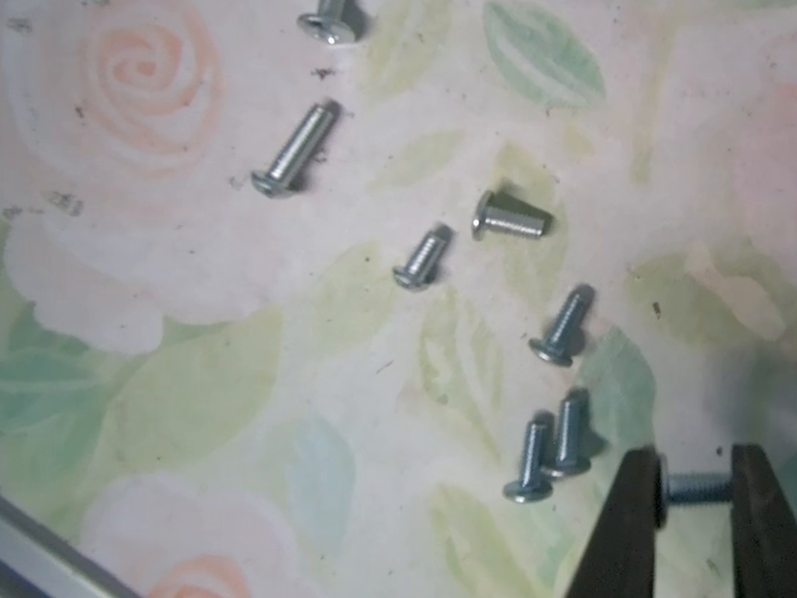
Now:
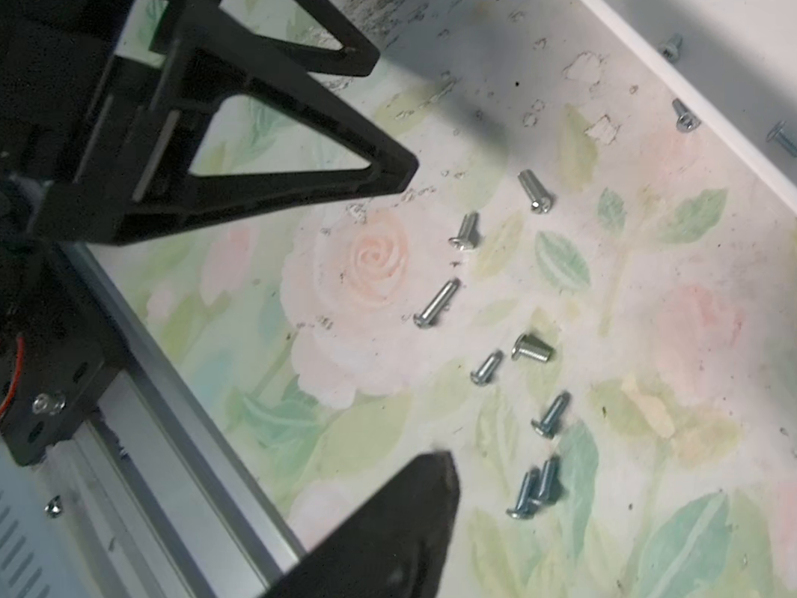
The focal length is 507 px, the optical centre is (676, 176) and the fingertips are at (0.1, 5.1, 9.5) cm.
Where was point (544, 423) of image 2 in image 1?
[552, 340]
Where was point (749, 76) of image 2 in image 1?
out of view
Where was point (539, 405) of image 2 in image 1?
[536, 311]
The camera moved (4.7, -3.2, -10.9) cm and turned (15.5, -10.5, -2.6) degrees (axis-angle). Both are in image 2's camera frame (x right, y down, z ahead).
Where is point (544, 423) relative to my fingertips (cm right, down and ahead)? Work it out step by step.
Match in image 1: (552, 340)
Lens distortion: small
Corrected for the turn = (552, 340) rotated by (-15.5, 10.5, 2.6) degrees = (626, 498)
Parallax in x = 626 - 544 = 82 px
Pixels from centre = 626 - 676 = -50 px
Depth = (focal length * move right - pixels from centre * move ahead) / parallax = (507 * 4.7 - (-50) * (-10.9)) / 82 = (2382.9 - 545) / 82 = 1837.9 / 82 = 22.4 cm
Right of the camera ~ -5.9 cm
Down from the camera ~ 10.2 cm
Offset = (right, down, depth) - fingertips = (-5.9, 10.2, 22.4) - (0.1, 5.1, 9.5) = (-6.0, 5.1, 12.9) cm
Between the fingers? no
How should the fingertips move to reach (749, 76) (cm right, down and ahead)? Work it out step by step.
Match in image 1: out of view, so can't triangulate
Depth by eye ~ 24.5 cm
Right of the camera ~ 3.5 cm
Down from the camera ~ -4.5 cm
Offset = (right, down, depth) - fingertips = (3.5, -4.5, 24.5) - (0.1, 5.1, 9.5) = (3.4, -9.6, 15.0) cm
Between the fingers? no
